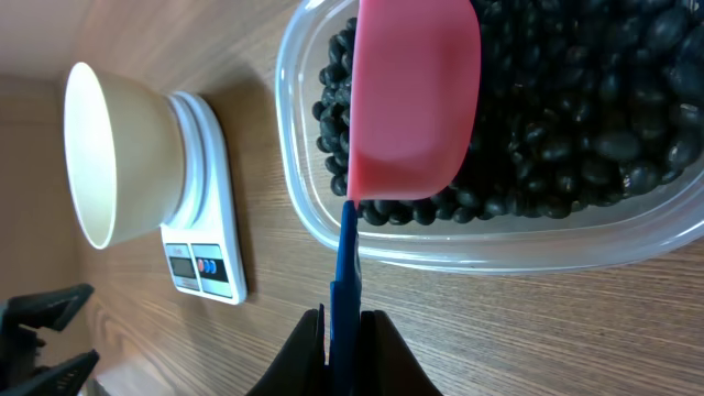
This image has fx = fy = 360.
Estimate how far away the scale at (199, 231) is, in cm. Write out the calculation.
Physical span ≈ 21.4 cm
Opposite edges: (179, 92), (209, 298)
Span in pixels = √((209 − 179)² + (298 − 92)²) = 208 px
Distance from the camera = focal length × physical span ÷ span in pixels = 360 × 21.4 ÷ 208 = 37.0 cm
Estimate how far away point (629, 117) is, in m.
0.103
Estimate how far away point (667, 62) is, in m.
0.096
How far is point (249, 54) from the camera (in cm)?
31.5
